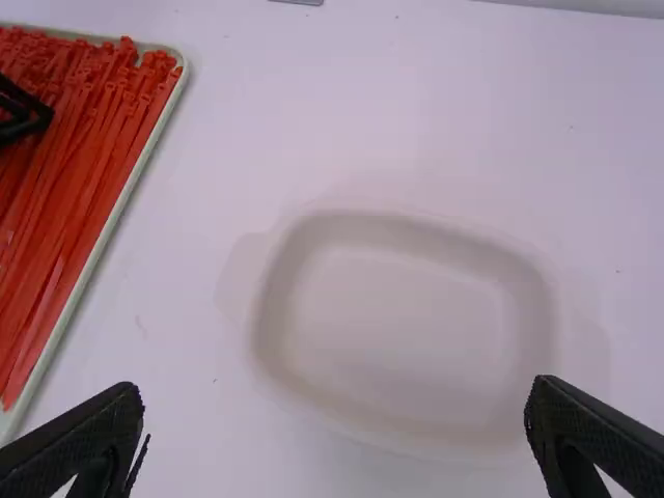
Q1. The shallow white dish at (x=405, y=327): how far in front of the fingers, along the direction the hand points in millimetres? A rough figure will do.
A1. 162 mm

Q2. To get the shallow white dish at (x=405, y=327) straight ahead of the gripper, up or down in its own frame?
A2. down

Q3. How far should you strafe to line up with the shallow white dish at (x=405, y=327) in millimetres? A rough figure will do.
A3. right: 48 mm

